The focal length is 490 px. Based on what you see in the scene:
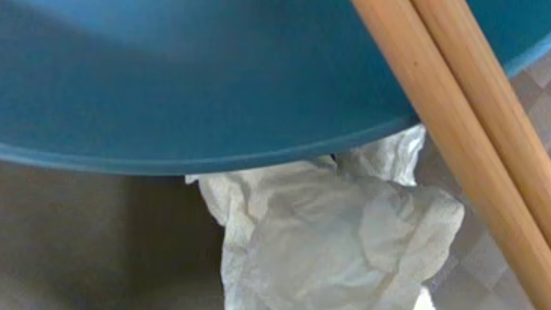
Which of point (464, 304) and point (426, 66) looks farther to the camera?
point (464, 304)

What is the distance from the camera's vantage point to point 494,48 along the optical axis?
3.02 inches

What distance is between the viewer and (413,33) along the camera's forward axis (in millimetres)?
63

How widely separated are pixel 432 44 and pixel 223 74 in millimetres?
49

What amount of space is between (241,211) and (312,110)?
2.9 centimetres

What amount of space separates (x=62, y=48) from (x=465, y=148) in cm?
7.9

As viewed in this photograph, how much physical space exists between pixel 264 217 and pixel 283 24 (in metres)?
0.04

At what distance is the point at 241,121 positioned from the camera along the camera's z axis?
0.272 feet

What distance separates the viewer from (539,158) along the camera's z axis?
0.204ft

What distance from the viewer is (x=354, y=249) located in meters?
0.09

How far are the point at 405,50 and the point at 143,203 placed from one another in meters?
0.08

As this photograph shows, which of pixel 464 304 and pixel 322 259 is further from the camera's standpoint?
pixel 464 304

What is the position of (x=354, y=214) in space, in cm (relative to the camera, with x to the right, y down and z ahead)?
(1.5, 1.1, 9.0)

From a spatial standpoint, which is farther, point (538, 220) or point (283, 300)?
point (283, 300)

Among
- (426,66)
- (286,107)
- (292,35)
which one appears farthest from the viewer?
(292,35)

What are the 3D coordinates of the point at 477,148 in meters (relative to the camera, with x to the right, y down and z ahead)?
(0.027, -0.001, 0.063)

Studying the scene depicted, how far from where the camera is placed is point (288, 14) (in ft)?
0.37

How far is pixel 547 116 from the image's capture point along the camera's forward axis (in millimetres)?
128

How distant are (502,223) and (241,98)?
0.05 m

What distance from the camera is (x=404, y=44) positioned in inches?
2.49

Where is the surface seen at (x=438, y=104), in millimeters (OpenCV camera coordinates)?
(22, -7, 64)

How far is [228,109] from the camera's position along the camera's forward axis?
0.288ft

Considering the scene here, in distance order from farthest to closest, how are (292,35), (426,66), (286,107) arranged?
(292,35), (286,107), (426,66)
